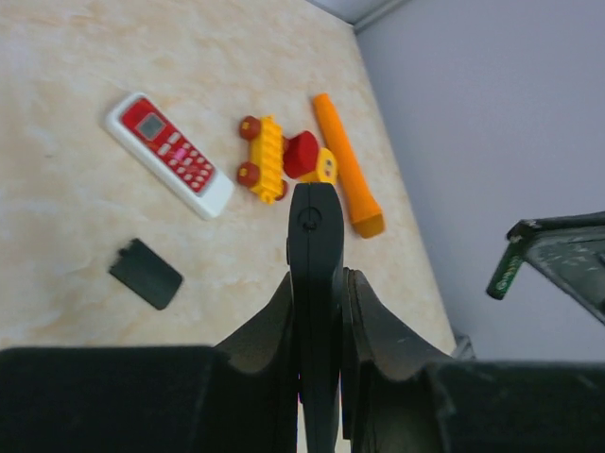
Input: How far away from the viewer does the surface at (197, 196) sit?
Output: 40.1 centimeters
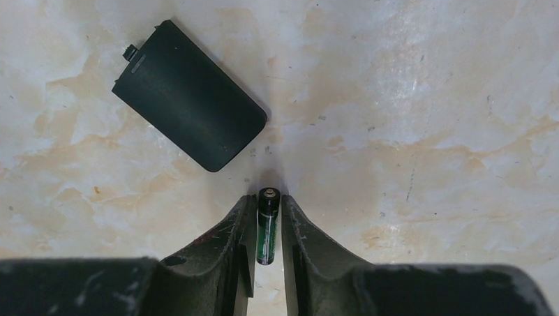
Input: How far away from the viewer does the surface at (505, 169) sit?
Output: 13.9 centimeters
